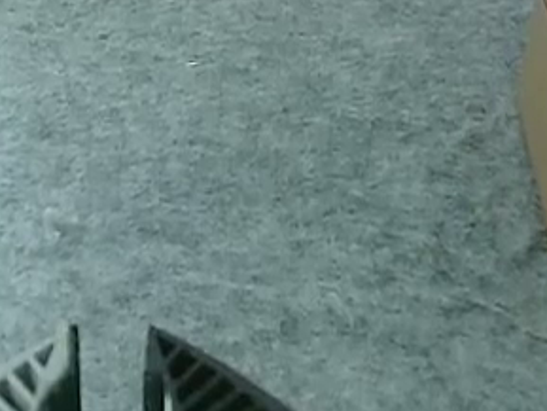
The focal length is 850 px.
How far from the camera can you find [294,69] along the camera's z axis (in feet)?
1.162

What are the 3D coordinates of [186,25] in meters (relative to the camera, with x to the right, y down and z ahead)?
(-0.039, -0.081, 0.380)

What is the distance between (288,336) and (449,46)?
16.1 centimetres

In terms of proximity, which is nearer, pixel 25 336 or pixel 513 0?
pixel 25 336

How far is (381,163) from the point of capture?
312 millimetres

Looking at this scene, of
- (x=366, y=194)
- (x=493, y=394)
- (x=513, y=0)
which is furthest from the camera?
(x=513, y=0)

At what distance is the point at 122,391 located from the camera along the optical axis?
24.7 centimetres

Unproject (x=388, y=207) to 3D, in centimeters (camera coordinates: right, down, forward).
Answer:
(3.9, 0.1, 29.7)

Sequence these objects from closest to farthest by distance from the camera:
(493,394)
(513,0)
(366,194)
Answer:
(493,394)
(366,194)
(513,0)

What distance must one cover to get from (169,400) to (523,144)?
0.234 metres

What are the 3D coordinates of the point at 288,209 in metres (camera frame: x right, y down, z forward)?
(0.005, 0.001, 0.297)

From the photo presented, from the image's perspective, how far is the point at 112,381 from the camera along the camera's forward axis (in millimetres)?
249

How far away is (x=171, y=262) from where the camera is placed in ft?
0.922

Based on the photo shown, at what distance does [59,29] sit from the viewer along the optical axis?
15.15 inches

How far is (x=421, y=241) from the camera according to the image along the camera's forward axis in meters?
0.285

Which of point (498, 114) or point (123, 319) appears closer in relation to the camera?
point (123, 319)

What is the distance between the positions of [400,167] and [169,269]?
9.2 cm

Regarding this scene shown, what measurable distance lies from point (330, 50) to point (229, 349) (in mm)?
156

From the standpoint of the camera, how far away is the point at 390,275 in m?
0.275

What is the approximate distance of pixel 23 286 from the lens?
0.276 metres

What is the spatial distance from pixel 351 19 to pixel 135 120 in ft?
0.357
